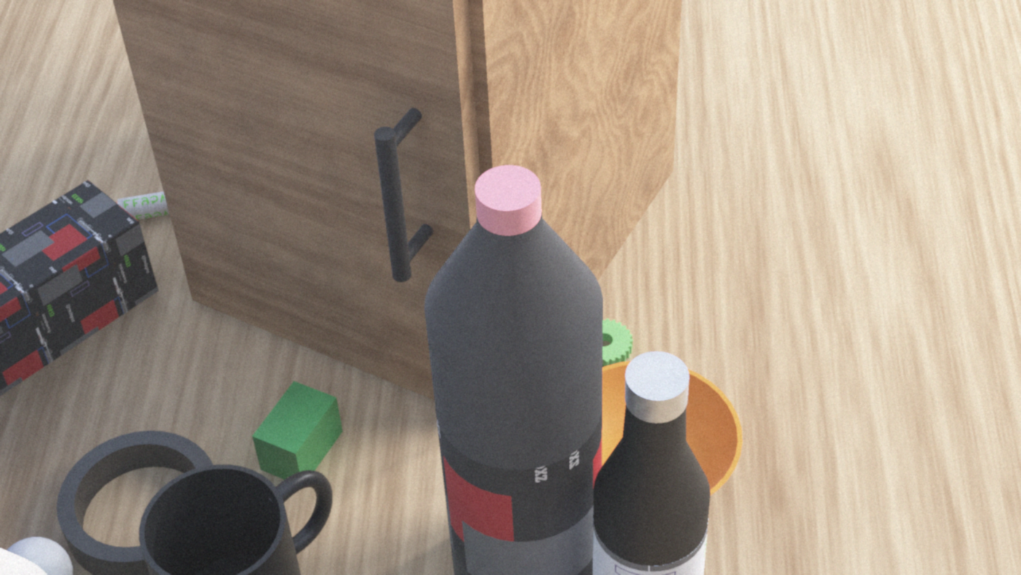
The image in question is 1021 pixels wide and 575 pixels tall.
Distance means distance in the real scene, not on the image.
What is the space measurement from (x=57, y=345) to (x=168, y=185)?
0.467 ft

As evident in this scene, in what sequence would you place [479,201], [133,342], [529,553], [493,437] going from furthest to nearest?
[133,342]
[529,553]
[493,437]
[479,201]

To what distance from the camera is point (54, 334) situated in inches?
42.65

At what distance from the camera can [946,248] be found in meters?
1.138

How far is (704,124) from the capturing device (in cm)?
123.4

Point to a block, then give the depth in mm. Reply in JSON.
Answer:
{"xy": [297, 431], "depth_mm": 1005}

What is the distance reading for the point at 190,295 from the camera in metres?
1.133

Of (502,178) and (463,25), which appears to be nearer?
(502,178)

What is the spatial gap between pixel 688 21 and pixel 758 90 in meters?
0.099

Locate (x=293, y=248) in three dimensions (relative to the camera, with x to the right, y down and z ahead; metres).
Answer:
(-0.135, -0.024, 1.020)

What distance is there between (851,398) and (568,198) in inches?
8.84

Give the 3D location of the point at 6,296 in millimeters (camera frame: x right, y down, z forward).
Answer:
(-321, 6, 1042)

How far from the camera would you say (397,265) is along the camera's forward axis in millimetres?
913

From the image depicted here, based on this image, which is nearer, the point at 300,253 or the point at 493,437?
the point at 493,437

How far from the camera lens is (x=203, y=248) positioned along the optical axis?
1072 millimetres

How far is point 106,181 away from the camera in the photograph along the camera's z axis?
121.5cm

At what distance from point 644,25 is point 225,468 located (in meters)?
0.382

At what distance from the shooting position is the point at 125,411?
1065 millimetres
